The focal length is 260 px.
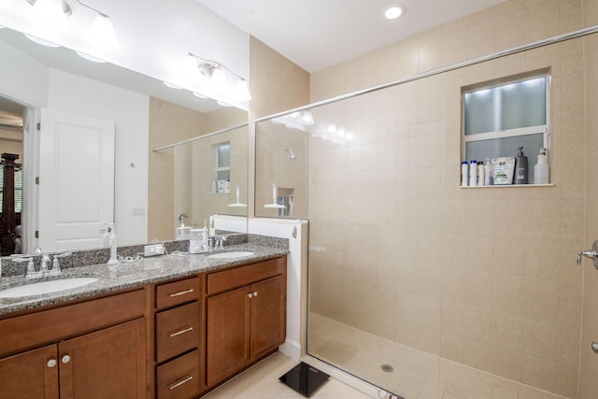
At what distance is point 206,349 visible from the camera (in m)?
1.57

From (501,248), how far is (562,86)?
116 cm

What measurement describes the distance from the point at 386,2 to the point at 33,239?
9.30 ft

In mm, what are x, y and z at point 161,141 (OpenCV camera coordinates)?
(-1026, -431, 1909)

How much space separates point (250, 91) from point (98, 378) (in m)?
2.36

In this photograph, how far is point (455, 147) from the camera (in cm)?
209

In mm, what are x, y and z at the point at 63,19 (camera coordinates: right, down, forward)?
(-1337, -1022, 1453)

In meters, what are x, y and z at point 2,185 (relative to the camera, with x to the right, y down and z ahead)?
(-1.54, -0.07, 1.33)

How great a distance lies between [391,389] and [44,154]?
259cm

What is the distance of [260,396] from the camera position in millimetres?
1672

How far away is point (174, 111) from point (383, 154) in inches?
68.2

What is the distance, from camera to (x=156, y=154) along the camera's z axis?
188cm

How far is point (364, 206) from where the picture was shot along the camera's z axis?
2.24 meters

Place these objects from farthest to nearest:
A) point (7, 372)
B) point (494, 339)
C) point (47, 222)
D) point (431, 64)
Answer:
point (431, 64)
point (494, 339)
point (47, 222)
point (7, 372)

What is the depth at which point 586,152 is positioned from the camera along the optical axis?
5.27 feet

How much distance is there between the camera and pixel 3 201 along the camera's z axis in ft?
4.39

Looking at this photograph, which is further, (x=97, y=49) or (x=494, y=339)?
(x=494, y=339)

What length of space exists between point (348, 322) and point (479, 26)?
272cm

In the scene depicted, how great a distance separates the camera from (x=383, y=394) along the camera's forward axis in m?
1.70

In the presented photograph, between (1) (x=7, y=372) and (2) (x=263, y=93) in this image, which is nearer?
(1) (x=7, y=372)

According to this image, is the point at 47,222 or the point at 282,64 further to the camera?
the point at 282,64

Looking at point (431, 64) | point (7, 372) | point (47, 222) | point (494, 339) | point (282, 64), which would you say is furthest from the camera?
point (282, 64)

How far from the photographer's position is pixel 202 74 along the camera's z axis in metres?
2.15
